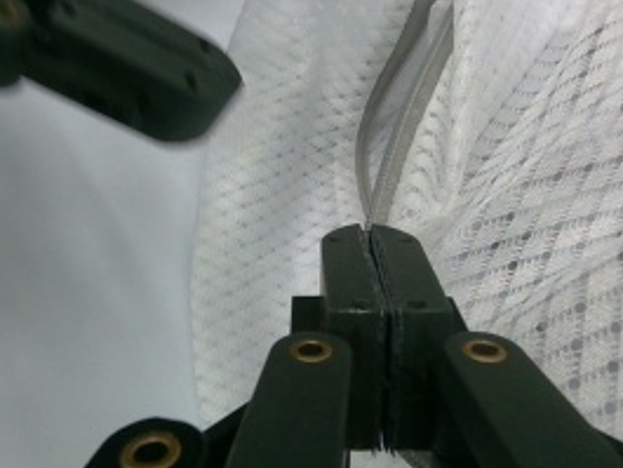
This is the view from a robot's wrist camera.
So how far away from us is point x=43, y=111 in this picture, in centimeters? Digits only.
23.2
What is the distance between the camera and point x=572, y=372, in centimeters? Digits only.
15.4
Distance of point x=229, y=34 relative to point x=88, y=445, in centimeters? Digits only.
19.0
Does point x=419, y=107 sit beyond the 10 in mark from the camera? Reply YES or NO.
NO.
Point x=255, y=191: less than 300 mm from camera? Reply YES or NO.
YES.
